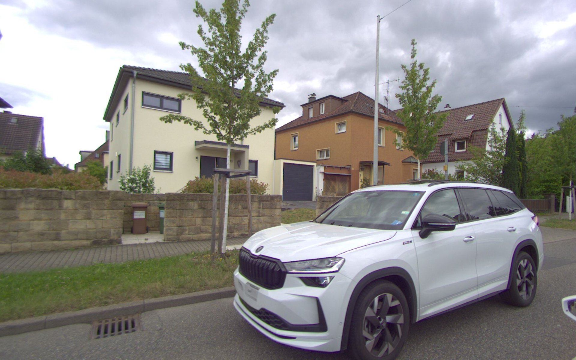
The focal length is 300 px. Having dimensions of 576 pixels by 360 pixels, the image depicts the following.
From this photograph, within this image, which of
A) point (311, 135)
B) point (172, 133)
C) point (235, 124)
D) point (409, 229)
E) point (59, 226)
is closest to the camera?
point (409, 229)

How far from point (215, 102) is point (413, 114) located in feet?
22.0

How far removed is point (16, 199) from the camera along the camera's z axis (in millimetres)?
6496

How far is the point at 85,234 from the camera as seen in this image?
708 cm

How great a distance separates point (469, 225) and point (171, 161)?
15071 mm

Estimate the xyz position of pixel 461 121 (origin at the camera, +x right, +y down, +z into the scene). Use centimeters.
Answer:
(1716, -578, 2954)

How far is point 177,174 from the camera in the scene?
16.0 metres

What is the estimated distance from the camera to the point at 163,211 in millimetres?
7937

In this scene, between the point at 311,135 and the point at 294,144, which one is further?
the point at 294,144

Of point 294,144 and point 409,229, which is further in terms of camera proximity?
point 294,144

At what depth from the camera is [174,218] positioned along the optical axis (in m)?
8.09

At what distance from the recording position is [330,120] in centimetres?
2305

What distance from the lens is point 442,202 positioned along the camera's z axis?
11.5ft

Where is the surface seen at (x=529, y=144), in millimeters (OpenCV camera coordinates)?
(15894, -2395, 19579)

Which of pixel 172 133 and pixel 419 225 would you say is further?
pixel 172 133

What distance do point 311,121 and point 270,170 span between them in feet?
24.5

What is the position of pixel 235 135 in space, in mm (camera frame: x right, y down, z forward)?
(-1112, -904, 5968)

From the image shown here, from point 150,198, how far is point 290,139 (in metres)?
19.0

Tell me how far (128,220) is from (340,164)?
14913mm

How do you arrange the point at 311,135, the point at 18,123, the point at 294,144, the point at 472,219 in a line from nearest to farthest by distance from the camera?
the point at 472,219, the point at 311,135, the point at 294,144, the point at 18,123

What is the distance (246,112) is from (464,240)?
4166 mm

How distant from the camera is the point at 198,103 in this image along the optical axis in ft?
18.7

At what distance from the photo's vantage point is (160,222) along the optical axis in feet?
29.8
